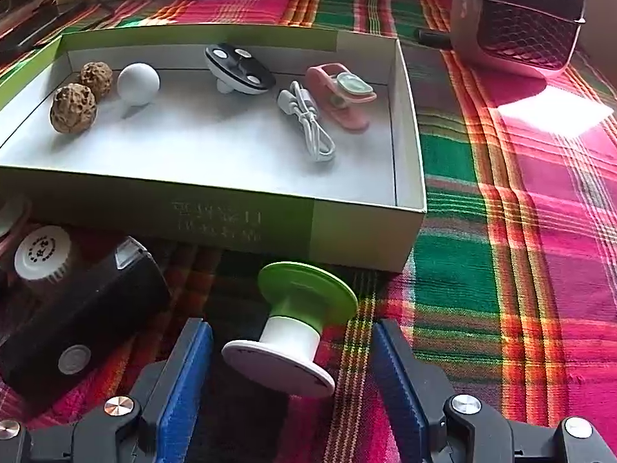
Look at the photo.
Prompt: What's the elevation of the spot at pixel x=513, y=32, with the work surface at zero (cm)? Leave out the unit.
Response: 4.2

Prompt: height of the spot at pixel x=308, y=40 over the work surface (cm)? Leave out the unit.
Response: 2.9

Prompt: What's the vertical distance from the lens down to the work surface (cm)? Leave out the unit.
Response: 12.7

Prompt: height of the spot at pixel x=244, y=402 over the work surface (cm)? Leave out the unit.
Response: 0.0

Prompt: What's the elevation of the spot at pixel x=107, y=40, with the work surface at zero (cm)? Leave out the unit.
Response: 2.8

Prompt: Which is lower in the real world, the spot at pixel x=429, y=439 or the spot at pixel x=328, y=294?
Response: spot at pixel x=328, y=294

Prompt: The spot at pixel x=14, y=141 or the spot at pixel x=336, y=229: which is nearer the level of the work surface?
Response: spot at pixel x=14, y=141

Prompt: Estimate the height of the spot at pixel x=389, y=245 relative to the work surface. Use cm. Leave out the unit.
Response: 1.7

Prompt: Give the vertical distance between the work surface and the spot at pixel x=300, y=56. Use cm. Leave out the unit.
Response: 1.7

